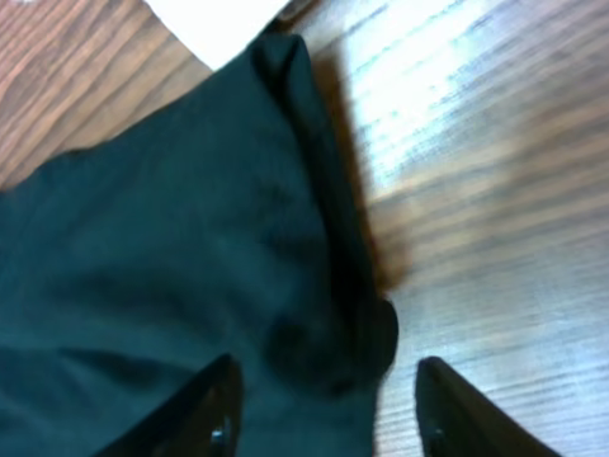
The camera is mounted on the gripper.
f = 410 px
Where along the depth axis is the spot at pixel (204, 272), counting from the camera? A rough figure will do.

Maybe 18 centimeters.

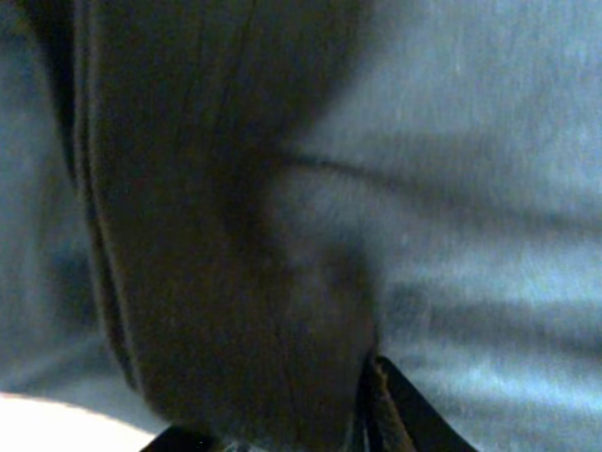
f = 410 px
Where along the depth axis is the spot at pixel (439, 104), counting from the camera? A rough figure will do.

Maybe 9 centimeters.

